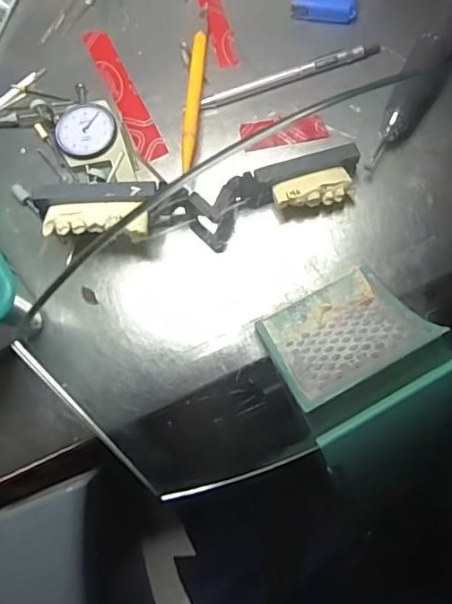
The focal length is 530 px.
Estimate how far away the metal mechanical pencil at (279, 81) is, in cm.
36.2
